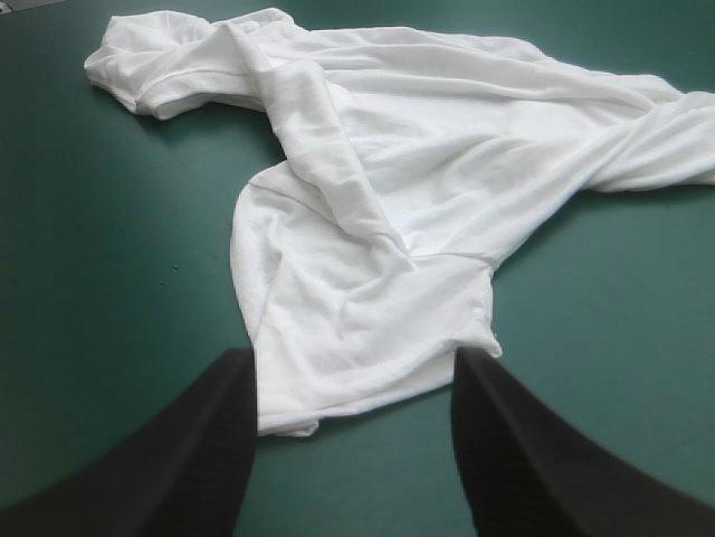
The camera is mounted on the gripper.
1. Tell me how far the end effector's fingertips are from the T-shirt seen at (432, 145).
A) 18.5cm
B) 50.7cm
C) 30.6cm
C)
